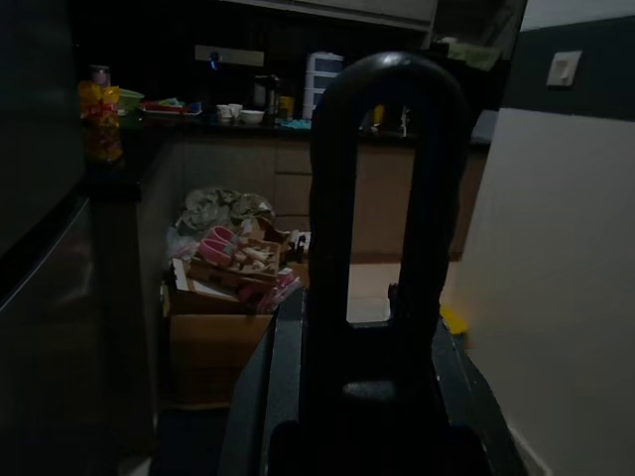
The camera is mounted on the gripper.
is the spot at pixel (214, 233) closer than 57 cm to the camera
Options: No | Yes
No

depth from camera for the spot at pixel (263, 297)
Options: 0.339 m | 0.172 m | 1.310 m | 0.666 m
1.310 m

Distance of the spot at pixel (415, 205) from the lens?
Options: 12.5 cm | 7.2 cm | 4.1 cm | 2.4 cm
7.2 cm

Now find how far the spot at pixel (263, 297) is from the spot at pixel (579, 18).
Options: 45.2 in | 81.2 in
45.2 in

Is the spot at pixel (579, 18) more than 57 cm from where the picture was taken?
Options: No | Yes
Yes

